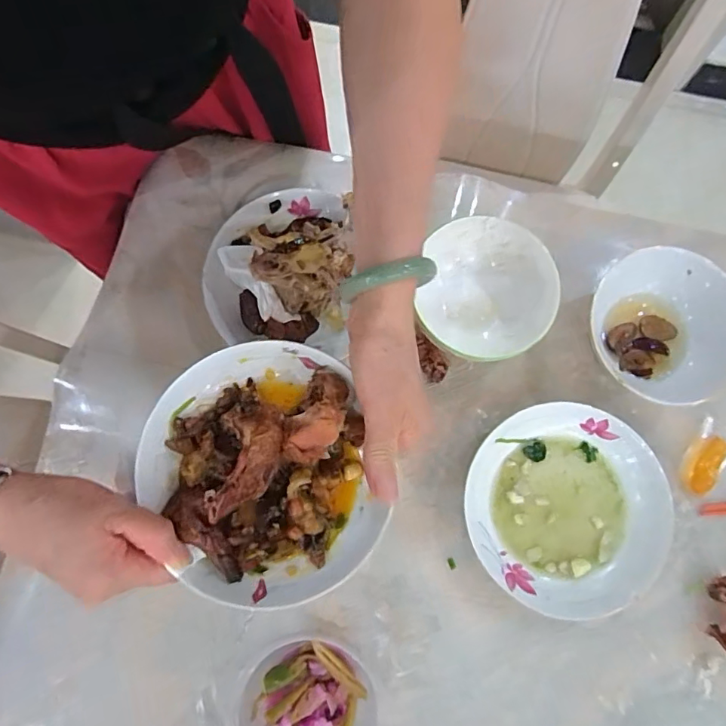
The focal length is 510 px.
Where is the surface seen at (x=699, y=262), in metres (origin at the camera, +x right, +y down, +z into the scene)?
(0.289, -0.087, 0.436)

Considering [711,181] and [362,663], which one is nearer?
[362,663]

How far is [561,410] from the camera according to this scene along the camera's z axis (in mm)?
438

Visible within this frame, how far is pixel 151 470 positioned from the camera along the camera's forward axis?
333mm

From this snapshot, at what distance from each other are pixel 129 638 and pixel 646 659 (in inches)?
17.21

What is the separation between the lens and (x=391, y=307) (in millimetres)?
314

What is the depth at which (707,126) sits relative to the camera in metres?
1.39

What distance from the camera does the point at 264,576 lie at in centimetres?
33.0

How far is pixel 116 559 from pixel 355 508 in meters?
0.15

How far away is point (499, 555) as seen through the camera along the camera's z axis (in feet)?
1.39

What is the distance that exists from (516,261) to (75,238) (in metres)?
0.46

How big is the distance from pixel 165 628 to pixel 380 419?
287mm

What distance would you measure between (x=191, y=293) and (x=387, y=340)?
0.849 ft

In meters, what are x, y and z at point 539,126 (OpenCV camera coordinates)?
(0.264, -0.352, 0.754)

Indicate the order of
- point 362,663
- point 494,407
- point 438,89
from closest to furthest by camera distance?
1. point 438,89
2. point 362,663
3. point 494,407

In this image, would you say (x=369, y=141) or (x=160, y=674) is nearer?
(x=369, y=141)

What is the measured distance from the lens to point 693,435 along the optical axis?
45.9cm

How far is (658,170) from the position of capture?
4.769ft

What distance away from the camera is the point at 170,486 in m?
0.34

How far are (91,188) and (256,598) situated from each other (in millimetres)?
401

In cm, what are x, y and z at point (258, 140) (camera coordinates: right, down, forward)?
(-10.9, -23.2, 52.8)

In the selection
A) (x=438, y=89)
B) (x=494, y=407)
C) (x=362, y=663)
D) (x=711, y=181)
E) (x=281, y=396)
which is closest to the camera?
(x=438, y=89)

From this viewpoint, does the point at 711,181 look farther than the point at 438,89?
Yes
